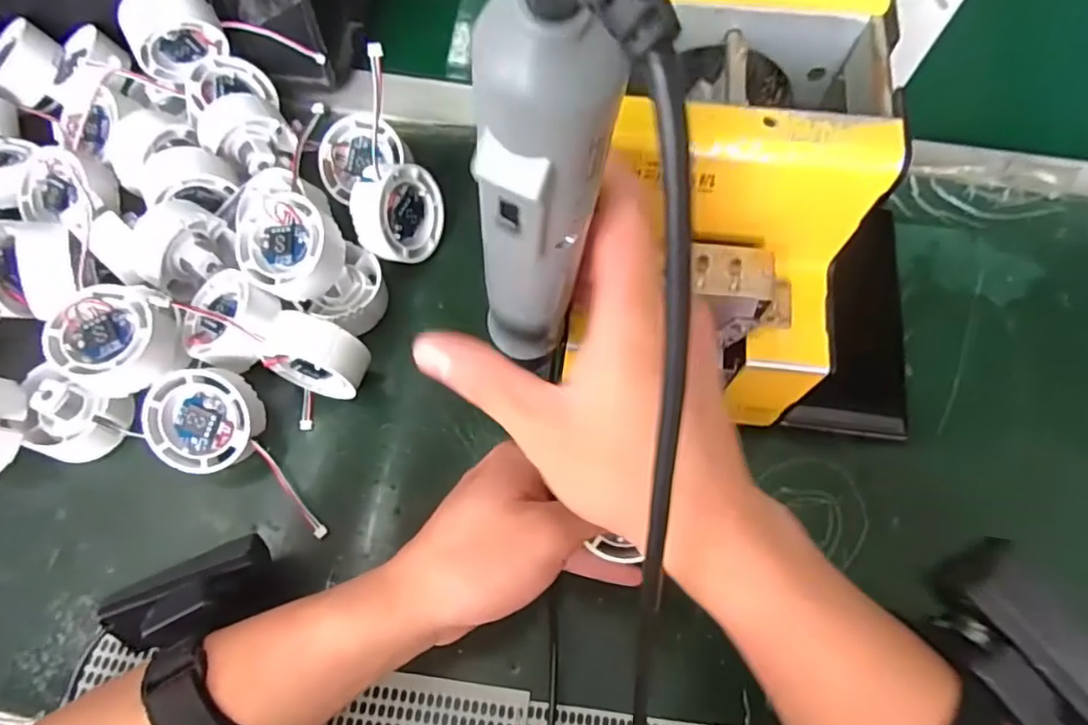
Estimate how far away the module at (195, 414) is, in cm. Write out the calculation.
Edges: (139, 421), (266, 421)
True span ~ 6.8 cm
Span in pixels = 266 - 139 = 127 px
Focal length ~ 610 px
Depth = focal length * true span / span in pixels = 610 * 6.8 / 127 = 32.7 cm
